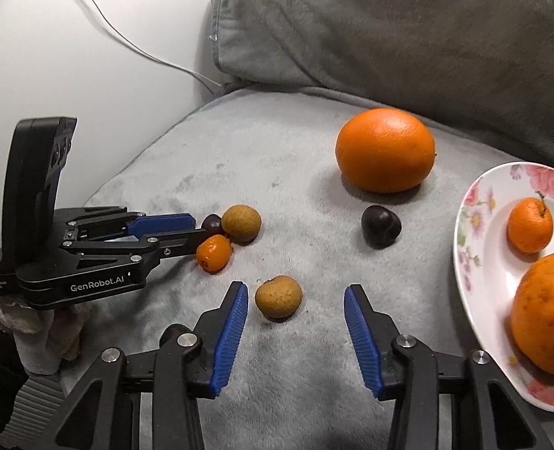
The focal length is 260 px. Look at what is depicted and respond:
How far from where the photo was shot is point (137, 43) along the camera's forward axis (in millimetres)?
293

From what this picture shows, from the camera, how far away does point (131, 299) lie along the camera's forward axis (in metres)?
0.190

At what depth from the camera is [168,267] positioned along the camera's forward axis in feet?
0.664

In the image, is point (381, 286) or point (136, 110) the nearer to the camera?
point (381, 286)

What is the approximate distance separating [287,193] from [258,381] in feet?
0.493

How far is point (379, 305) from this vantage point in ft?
0.463

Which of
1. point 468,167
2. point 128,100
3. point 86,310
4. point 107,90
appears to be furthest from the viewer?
point 128,100

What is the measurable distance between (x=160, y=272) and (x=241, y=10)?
15.22 inches

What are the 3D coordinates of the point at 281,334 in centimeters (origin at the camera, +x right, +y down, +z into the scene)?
(0.2, 6.4, 14.6)

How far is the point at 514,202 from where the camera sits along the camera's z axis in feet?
0.435

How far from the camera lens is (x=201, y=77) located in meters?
0.401

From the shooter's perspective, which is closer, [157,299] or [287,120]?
[157,299]

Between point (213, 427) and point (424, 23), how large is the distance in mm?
350

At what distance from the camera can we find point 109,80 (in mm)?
294

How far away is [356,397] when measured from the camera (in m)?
0.110

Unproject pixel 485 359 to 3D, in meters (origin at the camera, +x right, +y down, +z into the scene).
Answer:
(0.066, 0.044, 0.056)

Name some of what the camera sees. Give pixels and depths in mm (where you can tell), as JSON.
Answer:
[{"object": "floral plate", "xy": [480, 278], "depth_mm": 113}, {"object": "small mandarin", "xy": [530, 225]}]

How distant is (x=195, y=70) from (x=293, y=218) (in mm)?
356
